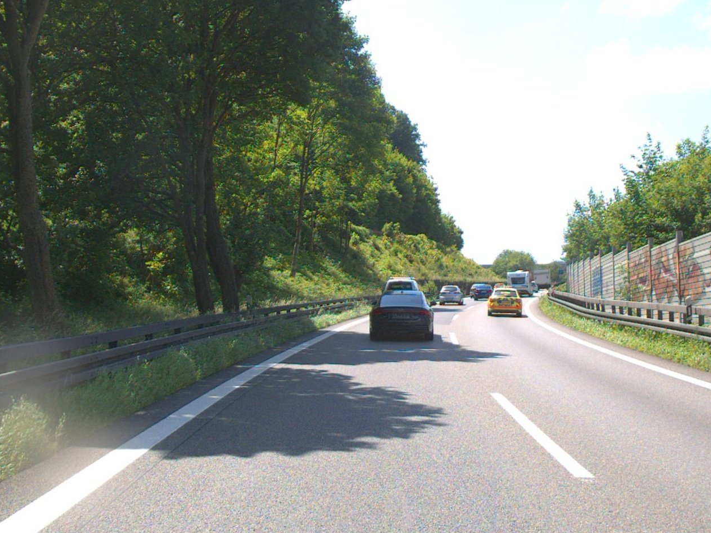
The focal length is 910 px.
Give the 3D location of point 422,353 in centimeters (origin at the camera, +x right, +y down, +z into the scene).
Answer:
(157, 193, 2122)

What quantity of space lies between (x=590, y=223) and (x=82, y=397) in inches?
2336

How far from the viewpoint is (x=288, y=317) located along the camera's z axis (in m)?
29.6

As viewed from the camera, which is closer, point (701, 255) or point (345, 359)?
point (345, 359)

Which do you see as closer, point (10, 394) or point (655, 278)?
point (10, 394)

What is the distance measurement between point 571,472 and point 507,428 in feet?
8.00

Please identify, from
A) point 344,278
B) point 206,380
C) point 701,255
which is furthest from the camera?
point 344,278

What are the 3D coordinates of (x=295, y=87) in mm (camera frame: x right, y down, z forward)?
(-1938, -5525, 29636)

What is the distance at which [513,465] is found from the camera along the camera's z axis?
7.99 m

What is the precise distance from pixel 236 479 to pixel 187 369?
280 inches

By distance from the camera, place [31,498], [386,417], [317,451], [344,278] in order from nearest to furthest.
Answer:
[31,498]
[317,451]
[386,417]
[344,278]

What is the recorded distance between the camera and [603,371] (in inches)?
702

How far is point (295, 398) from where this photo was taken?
40.7 feet

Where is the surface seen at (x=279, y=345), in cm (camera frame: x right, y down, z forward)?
(-196, 196, 2374)

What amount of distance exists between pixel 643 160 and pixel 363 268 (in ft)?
132

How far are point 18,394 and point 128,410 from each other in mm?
1990

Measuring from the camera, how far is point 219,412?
11.1 metres

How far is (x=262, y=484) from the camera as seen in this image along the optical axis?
278 inches

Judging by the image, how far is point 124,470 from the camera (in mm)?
7513

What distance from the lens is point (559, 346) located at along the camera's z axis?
25.1 metres

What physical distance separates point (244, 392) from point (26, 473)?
592 cm

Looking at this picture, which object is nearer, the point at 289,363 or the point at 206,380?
the point at 206,380

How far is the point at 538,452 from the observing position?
876cm
